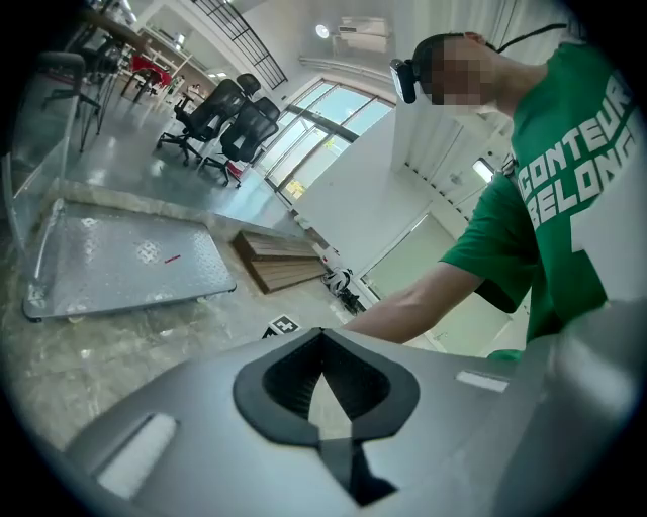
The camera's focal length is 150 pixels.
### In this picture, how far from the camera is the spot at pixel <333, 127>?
11.9 ft

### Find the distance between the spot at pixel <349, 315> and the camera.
7.9 ft

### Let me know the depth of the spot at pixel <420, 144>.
6.4 ft

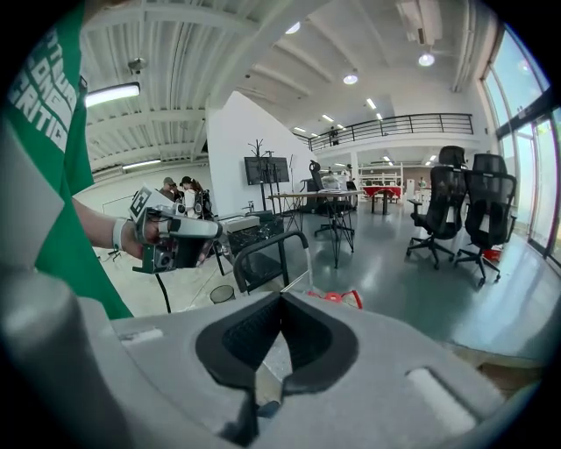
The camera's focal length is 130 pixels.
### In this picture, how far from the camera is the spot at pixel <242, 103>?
8.3 ft

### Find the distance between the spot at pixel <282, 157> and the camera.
11.9 ft

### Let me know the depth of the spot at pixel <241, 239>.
3.1 ft

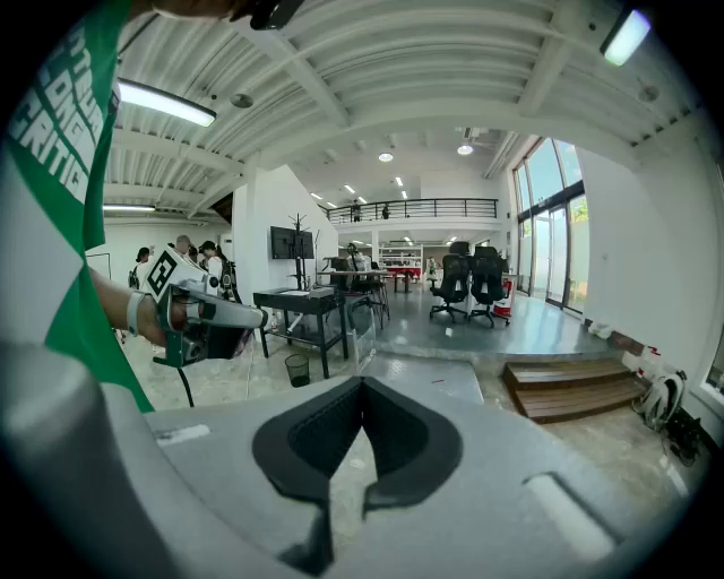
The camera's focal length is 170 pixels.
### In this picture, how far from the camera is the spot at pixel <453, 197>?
20.1 ft

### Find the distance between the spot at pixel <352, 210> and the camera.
24.9 ft

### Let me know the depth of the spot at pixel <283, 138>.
5.7 ft

